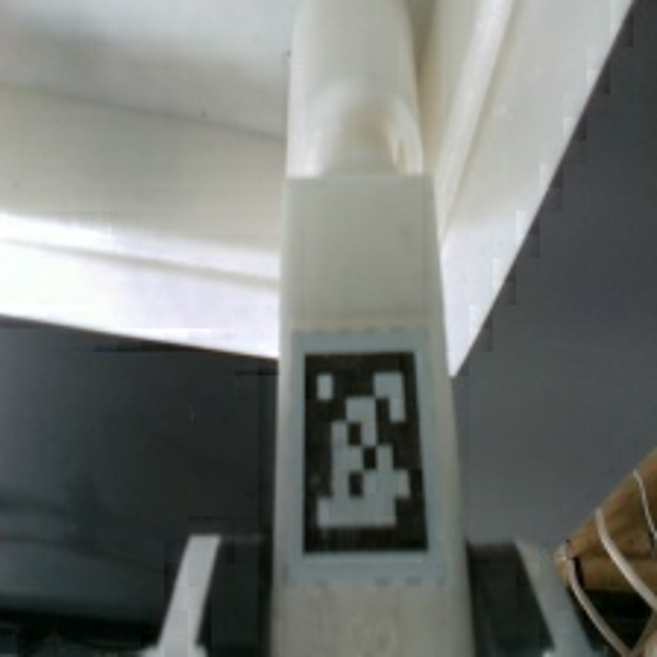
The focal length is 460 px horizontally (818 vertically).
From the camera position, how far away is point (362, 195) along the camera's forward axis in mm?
81

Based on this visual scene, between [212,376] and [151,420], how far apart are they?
4.1 cm

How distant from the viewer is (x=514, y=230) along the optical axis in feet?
0.402

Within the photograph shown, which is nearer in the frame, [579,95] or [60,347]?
[579,95]

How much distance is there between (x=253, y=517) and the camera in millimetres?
285

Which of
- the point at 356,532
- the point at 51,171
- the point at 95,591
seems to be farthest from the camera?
the point at 95,591

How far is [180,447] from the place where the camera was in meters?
0.239

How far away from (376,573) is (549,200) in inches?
4.85

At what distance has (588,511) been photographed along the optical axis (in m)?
0.288

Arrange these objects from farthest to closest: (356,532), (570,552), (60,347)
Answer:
1. (570,552)
2. (60,347)
3. (356,532)

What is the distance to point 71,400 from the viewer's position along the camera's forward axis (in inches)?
8.47

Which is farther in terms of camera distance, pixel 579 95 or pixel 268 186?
pixel 268 186

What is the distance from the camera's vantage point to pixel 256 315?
13.7cm

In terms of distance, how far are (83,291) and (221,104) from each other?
0.159ft

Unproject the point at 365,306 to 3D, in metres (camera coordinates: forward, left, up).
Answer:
(0.076, -0.005, 0.002)

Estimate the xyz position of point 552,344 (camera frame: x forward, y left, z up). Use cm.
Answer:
(20.1, -9.5, -0.5)

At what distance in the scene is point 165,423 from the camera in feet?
0.745

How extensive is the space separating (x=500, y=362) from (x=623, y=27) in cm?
9.6

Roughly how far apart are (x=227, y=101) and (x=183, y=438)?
5.15 inches

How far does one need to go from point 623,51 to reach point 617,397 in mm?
124

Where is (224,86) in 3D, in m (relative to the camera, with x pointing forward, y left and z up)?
(0.130, 0.031, 0.037)

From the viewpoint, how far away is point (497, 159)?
111 mm

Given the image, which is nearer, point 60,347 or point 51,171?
point 51,171
